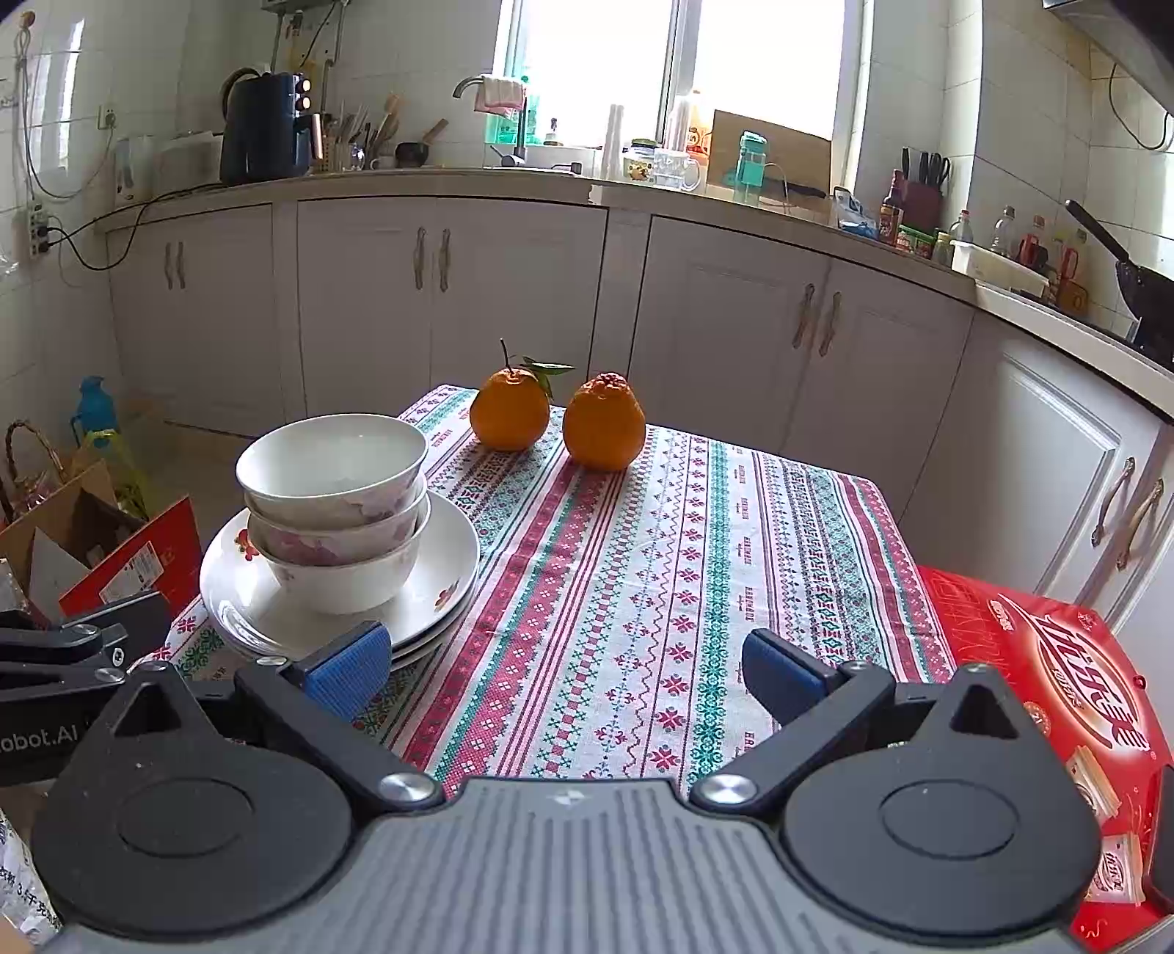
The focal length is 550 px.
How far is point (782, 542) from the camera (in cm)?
46.9
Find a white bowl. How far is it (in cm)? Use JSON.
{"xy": [340, 472], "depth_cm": 31.4}
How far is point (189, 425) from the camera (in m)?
1.442
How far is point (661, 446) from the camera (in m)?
0.598
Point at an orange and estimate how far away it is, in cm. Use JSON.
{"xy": [605, 415], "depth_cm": 49.7}
